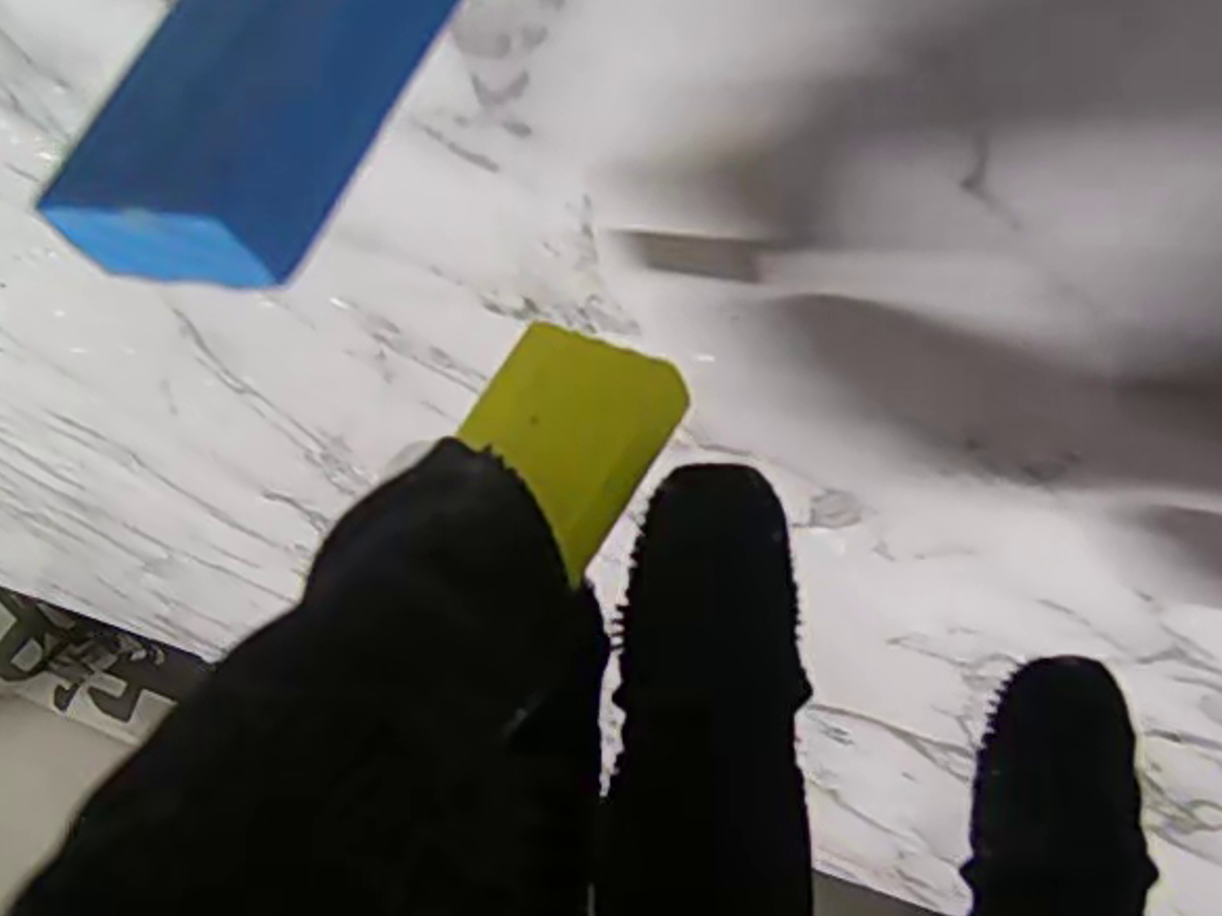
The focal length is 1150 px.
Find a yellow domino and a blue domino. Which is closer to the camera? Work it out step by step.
Yellow domino: pixel (579, 409), depth ≈ 11.8 cm
Blue domino: pixel (198, 185), depth ≈ 7.0 cm
Comparison: 7.0 < 11.8
Closer: blue domino
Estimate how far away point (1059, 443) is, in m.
0.13
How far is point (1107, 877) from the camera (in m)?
0.13
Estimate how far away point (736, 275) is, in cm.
12.7
